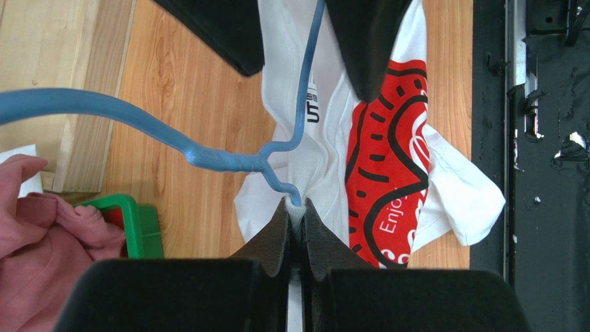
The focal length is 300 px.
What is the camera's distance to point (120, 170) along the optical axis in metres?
0.39

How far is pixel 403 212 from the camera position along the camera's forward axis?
0.892 feet

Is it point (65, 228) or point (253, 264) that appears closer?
point (253, 264)

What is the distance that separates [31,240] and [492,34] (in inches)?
19.61

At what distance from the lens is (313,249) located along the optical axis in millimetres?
86

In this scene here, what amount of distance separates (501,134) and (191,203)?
359 millimetres

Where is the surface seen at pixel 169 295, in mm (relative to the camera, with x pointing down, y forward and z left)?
(13, 31, 14)

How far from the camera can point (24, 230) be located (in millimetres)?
251

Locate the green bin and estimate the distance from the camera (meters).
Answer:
(135, 214), 0.317 meters

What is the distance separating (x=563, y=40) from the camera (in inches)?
11.60

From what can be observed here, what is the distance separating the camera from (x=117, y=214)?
341 mm

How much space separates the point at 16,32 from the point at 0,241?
0.38 metres

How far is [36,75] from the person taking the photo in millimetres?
425

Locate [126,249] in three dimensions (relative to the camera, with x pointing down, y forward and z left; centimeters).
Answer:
(9.2, 33.9, 19.7)

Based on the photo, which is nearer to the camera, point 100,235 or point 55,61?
point 100,235

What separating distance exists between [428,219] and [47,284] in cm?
34.9

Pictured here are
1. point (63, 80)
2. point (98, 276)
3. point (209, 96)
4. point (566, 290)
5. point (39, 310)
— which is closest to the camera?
point (98, 276)

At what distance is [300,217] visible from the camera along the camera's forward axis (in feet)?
0.38

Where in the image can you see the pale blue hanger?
(221,160)
